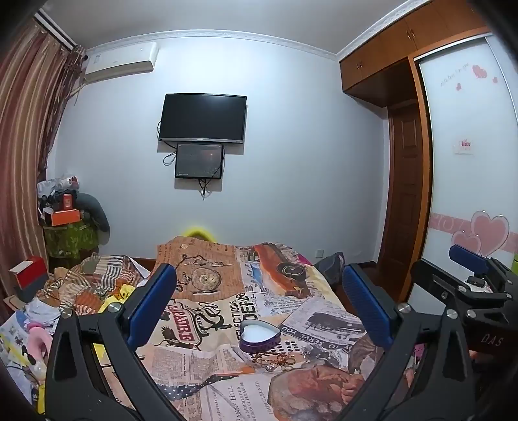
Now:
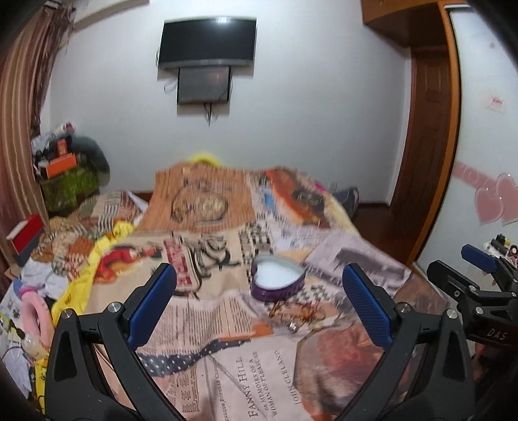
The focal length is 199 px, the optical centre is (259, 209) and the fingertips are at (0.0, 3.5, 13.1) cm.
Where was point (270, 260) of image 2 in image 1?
[254, 323]
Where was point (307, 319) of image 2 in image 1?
[280, 363]
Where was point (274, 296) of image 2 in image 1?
[256, 348]
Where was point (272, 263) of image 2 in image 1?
[256, 326]
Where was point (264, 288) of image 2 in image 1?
[249, 342]
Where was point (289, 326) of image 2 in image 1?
[266, 367]
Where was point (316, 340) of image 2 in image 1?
[286, 376]
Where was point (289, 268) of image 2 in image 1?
[269, 329]
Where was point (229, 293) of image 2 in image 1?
[223, 346]
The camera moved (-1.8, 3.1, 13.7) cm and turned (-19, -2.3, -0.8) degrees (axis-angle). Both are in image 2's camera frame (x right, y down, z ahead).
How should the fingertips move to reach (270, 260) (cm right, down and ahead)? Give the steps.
In image 1: (254, 323)
Lens distortion: too large to triangulate
Depth by eye ≈ 37.7 cm
Right of the camera ≈ 2.0 cm
Down from the camera ≈ 9.9 cm
From the fingertips = (right, down, depth) - fingertips = (2.0, 9.9, 37.7) - (0.0, 3.5, 13.1) = (2.0, 6.4, 24.6) cm
Between the fingers? no
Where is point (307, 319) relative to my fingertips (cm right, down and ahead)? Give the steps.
In image 1: (280, 363)
Lens distortion: too large to triangulate
Depth by eye ≈ 26.5 cm
Right of the camera ≈ 7.2 cm
Down from the camera ≈ 16.8 cm
From the fingertips = (right, down, depth) - fingertips = (7.2, 16.8, 26.5) - (0.0, 3.5, 13.1) = (7.2, 13.3, 13.4) cm
Between the fingers? no
